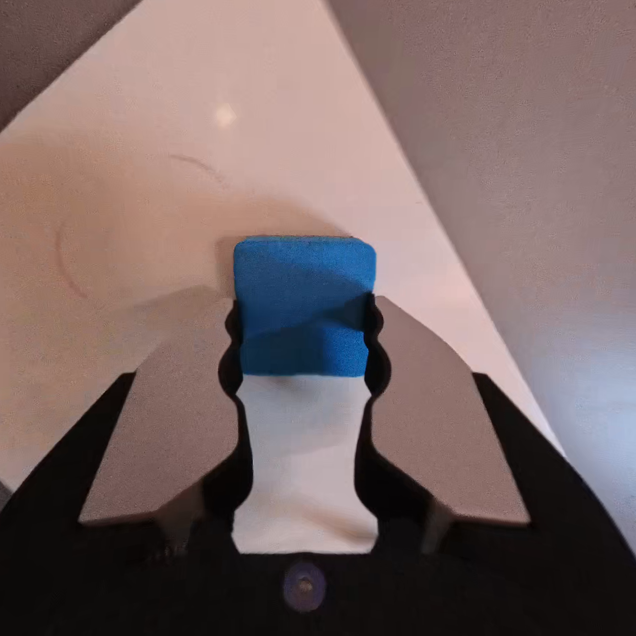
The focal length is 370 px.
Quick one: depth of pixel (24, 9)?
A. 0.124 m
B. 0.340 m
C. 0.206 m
A
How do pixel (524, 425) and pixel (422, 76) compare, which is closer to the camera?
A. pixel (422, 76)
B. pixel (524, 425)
B
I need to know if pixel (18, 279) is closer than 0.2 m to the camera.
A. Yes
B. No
A
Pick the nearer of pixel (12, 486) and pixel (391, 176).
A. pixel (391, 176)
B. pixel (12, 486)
A
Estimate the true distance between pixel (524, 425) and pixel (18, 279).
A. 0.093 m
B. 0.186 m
B
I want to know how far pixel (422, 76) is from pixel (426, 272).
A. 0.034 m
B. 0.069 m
B
